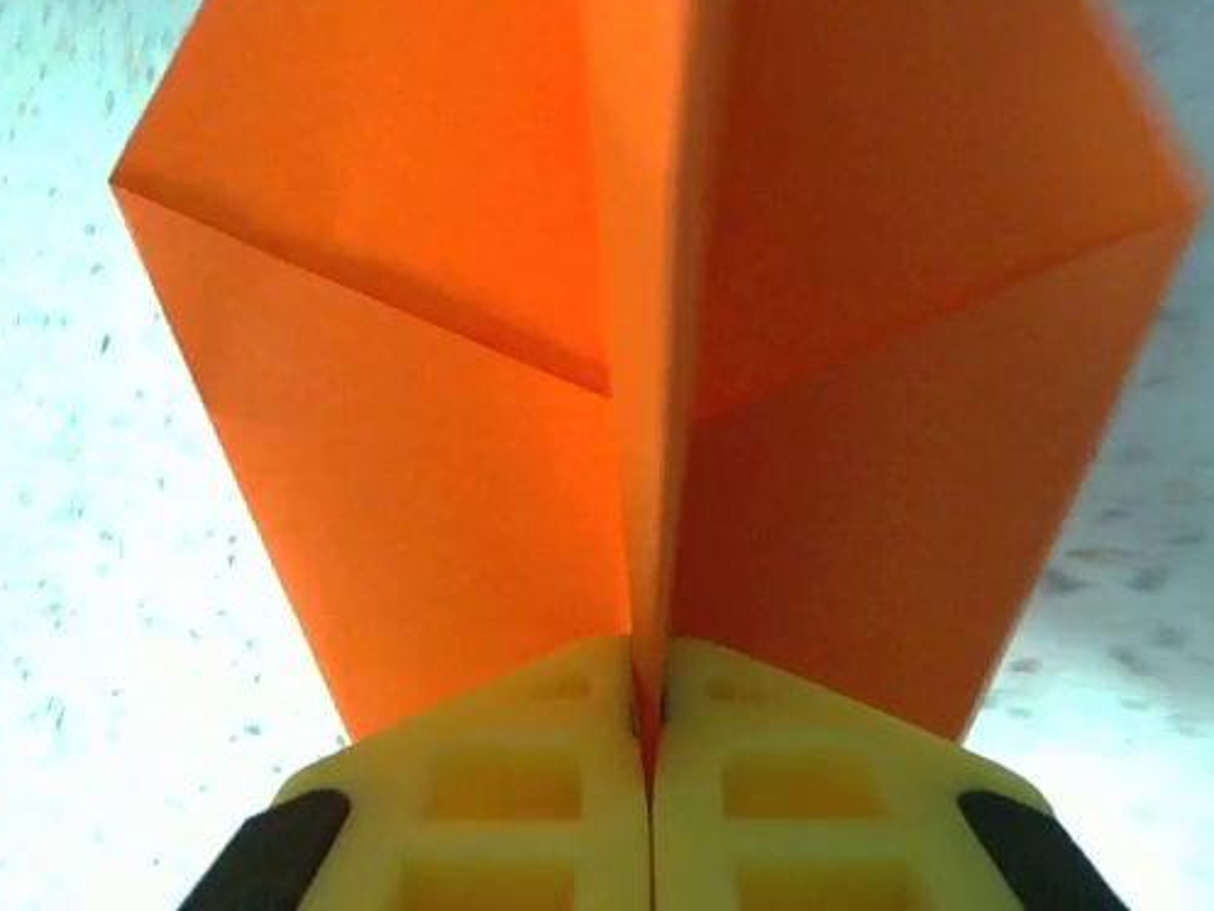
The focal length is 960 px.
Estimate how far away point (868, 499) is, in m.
0.10
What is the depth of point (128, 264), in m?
0.18
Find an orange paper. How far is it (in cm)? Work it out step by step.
Position in the image: (748, 74)
Edge pixels: (135, 238), (1185, 238)
Size in pixels = 1185 - 135 = 1050 px
Actual size ≈ 10.2 cm
Distance from the camera = focal length * actual size / size in pixels = 960 * 10.2 / 1050 = 9.3 cm
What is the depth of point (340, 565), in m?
0.10
